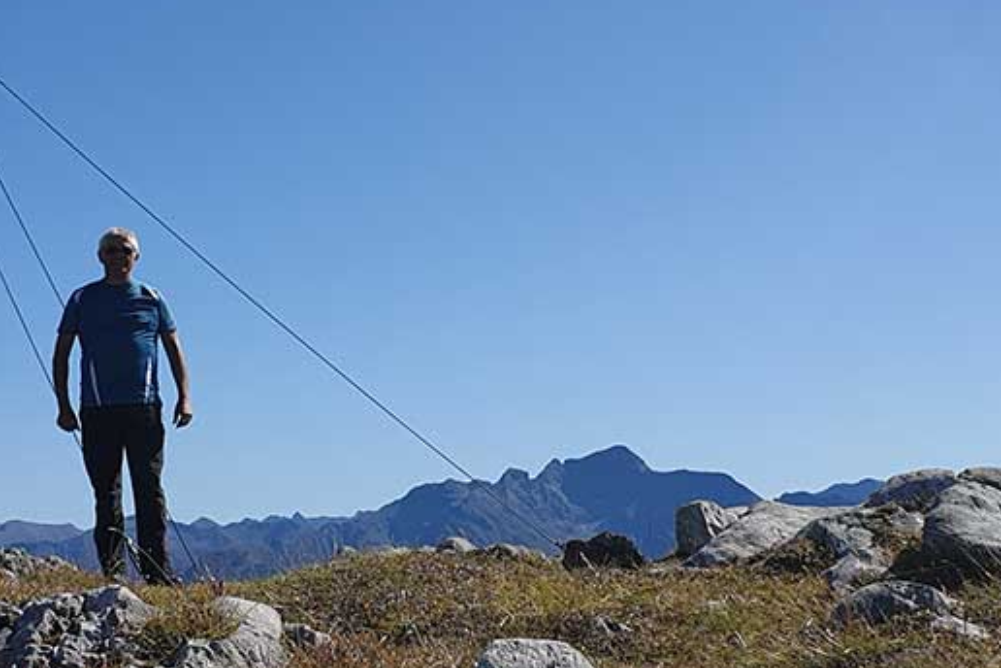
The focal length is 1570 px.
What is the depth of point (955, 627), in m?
8.281
